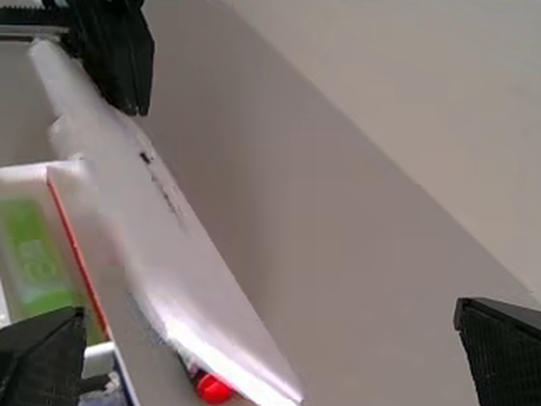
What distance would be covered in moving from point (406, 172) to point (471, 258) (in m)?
0.08

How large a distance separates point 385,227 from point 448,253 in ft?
0.12

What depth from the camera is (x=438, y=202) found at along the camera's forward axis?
1.292 ft

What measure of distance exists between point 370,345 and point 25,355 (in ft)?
0.77

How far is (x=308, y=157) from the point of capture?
0.42 m

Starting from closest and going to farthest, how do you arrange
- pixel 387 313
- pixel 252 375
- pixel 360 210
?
pixel 252 375, pixel 387 313, pixel 360 210

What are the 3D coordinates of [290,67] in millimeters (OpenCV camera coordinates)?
(15, -104, 521)

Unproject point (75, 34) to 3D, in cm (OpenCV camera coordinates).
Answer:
(-9.6, -8.3, 32.7)

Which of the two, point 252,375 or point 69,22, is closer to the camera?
point 252,375

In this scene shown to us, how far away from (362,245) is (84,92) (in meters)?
0.16

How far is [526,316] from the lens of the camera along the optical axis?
90 millimetres

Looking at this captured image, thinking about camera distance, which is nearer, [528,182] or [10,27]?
[10,27]

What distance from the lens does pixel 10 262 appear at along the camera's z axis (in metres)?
0.29

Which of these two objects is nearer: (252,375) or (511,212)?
(252,375)

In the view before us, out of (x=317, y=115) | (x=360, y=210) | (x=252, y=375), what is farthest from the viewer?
(x=317, y=115)

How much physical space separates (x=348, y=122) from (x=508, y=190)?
11.4 centimetres

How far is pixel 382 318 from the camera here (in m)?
0.31

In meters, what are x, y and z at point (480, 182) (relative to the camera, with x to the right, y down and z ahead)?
(0.129, -0.012, 0.417)

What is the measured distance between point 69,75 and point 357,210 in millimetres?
171

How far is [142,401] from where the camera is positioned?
0.25m

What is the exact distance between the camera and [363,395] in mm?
268

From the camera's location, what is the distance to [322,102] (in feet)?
1.57

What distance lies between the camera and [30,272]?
0.28 meters
